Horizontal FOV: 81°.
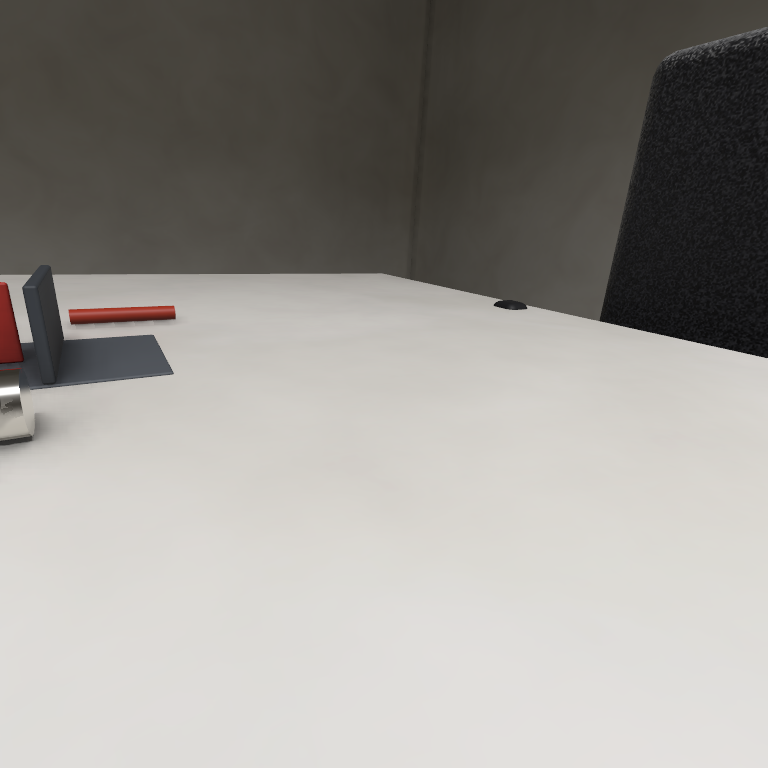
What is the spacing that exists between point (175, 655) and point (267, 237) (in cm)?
364.2

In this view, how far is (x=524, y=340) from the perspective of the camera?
518mm

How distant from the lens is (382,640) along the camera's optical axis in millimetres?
132

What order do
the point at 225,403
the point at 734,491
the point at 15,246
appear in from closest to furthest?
the point at 734,491
the point at 225,403
the point at 15,246

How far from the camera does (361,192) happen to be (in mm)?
3743

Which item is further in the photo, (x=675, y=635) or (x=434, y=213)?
(x=434, y=213)

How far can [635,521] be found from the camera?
196 millimetres

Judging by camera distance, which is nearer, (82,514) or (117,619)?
(117,619)

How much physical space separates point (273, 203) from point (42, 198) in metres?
1.431

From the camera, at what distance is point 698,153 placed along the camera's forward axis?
0.667m

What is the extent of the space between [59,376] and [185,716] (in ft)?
0.950

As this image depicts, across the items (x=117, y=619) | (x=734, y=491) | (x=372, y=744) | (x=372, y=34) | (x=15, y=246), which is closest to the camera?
(x=372, y=744)

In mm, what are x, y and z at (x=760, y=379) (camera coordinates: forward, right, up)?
(420, 354, 4)

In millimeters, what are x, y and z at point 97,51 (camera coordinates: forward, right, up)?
(2618, -1679, 1948)

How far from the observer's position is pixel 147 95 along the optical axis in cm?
280.2

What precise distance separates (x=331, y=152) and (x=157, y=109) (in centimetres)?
122.7

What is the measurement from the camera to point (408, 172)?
391.4cm

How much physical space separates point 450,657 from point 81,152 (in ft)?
11.554

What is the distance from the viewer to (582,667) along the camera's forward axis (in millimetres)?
128

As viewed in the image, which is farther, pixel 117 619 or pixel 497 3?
pixel 497 3

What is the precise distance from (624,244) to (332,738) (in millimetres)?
863

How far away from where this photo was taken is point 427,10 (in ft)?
11.680

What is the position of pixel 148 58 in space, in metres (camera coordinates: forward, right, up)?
(2.749, -1.449, 2.003)
